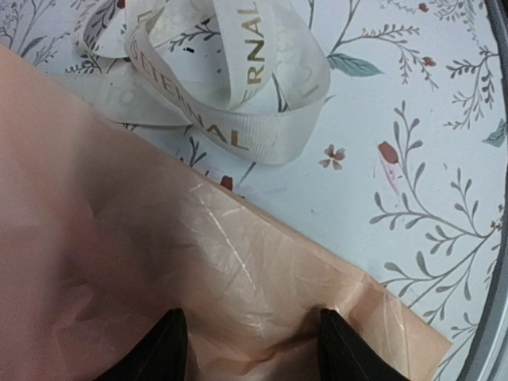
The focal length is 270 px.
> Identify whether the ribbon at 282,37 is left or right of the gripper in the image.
Right
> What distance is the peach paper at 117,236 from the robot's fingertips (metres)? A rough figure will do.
0.06 m
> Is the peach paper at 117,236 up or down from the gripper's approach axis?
Up
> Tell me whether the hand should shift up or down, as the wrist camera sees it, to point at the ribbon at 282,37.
Up
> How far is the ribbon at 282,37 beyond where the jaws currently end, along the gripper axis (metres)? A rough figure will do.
0.07 m
